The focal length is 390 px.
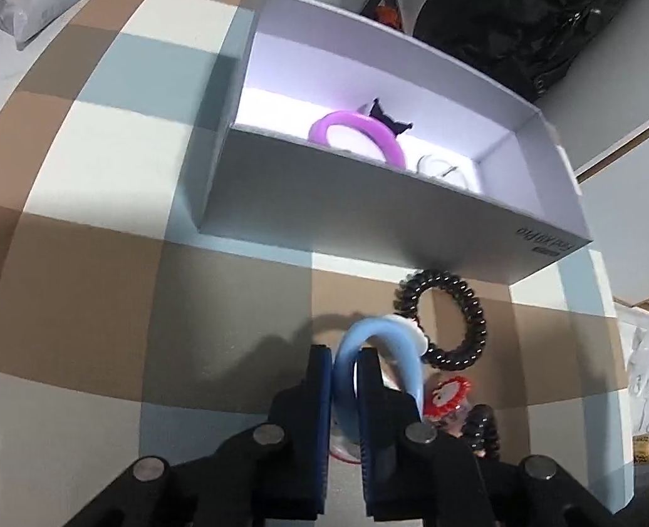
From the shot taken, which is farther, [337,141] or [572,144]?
[572,144]

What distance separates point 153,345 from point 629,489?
345 millimetres

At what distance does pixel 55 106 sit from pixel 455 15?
53.4 centimetres

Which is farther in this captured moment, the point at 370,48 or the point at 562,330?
the point at 562,330

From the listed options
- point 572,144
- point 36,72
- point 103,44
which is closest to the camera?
point 36,72

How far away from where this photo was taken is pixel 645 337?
1083 mm

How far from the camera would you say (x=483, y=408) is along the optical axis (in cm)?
14.2

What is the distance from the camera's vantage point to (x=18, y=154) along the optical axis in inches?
4.90

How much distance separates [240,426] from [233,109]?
10.5 cm

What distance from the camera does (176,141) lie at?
6.37 inches

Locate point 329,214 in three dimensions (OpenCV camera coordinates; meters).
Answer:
(0.002, -0.018, 0.141)

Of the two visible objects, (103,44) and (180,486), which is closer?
(180,486)

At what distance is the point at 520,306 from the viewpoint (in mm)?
212

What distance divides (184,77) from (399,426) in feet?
0.622

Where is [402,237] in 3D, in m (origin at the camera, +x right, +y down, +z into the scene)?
(0.032, -0.011, 0.158)

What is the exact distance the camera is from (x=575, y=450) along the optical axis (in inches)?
7.31

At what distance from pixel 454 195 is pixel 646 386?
1.480 m

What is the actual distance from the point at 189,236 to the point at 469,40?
19.62 inches

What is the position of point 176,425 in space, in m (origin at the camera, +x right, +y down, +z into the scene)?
(-0.051, 0.055, 0.117)

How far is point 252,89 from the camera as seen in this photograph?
0.627ft

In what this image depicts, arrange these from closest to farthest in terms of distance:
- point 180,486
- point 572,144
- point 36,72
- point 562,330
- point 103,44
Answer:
point 180,486 → point 36,72 → point 103,44 → point 562,330 → point 572,144

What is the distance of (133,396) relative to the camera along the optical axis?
11.5 cm

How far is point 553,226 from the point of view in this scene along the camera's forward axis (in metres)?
0.150
